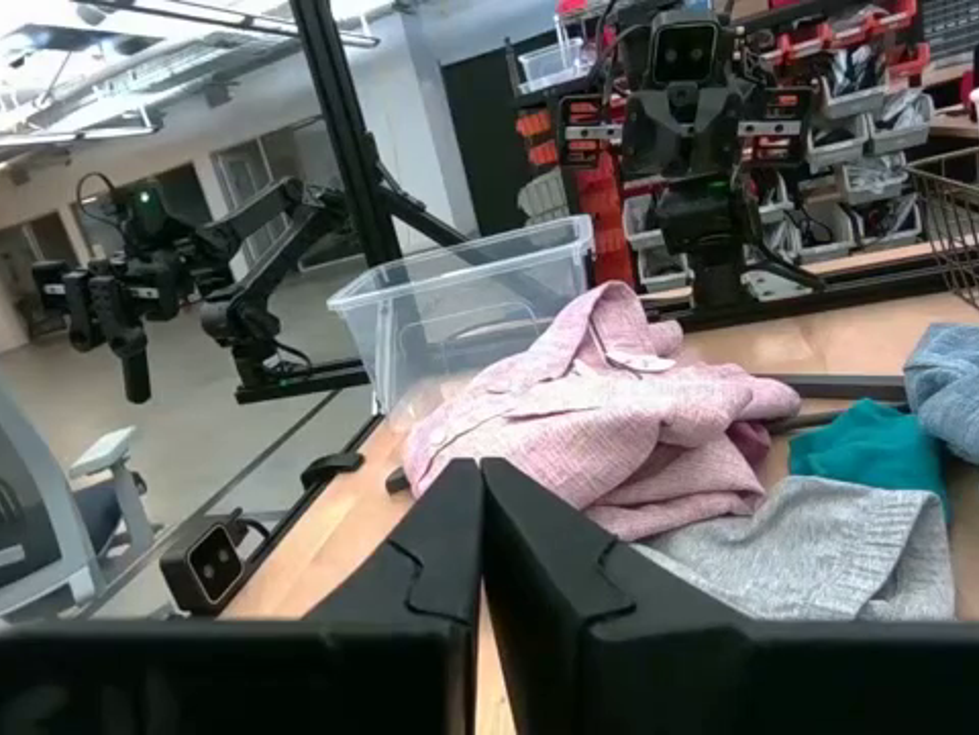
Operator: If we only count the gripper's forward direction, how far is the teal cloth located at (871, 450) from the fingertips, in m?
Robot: Approximately 0.244 m
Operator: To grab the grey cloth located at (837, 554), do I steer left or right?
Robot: Right
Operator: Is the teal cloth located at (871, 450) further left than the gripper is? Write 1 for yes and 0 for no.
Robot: 0
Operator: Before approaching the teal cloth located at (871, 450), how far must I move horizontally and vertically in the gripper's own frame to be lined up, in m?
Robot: Right by 0.259 m, then down by 0.121 m
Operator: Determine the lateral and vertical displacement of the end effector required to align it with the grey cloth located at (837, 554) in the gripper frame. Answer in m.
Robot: Right by 0.195 m, then down by 0.137 m
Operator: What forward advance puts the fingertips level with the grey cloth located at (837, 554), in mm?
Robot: Approximately 167 mm
